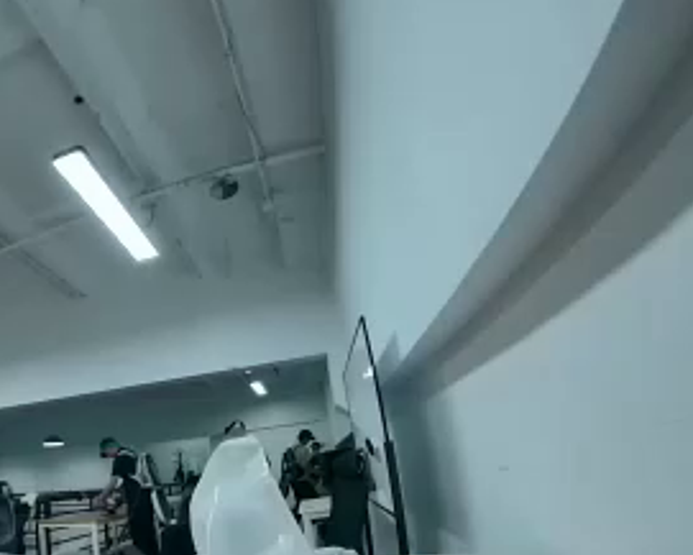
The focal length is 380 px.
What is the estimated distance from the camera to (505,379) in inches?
47.22

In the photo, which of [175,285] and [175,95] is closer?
[175,95]

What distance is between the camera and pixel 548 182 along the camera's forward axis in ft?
2.388

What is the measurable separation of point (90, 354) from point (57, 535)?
2242mm

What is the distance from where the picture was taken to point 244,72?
2144mm

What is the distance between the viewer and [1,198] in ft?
7.691

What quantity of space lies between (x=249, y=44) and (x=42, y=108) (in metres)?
1.371

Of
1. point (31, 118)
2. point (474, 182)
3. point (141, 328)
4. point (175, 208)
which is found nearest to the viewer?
point (474, 182)

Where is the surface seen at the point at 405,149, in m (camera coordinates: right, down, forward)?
(0.195, -0.406, 1.297)

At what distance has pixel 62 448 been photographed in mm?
3732

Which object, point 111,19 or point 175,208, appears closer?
point 111,19

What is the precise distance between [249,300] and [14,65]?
2918 millimetres

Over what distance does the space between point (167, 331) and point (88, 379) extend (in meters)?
1.059

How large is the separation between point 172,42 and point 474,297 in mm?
2009

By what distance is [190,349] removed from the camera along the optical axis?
3.675 m

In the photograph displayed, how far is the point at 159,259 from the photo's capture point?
3.705 metres

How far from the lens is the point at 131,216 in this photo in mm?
2358

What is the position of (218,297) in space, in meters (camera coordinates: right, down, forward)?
(-1.323, 0.189, 3.938)

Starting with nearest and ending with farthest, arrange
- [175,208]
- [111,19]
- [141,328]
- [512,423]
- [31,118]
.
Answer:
[512,423] < [111,19] < [31,118] < [175,208] < [141,328]

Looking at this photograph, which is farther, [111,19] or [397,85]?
[111,19]

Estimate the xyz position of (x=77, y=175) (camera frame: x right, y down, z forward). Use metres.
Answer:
(-1.471, -0.668, 1.884)

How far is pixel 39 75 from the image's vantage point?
177.7cm

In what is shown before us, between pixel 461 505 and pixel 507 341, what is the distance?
86.8 cm
